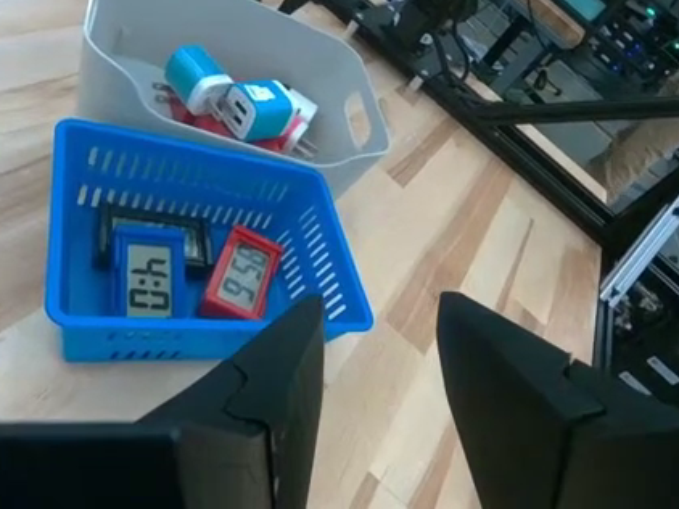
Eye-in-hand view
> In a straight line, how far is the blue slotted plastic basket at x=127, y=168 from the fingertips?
Approx. 216 mm.
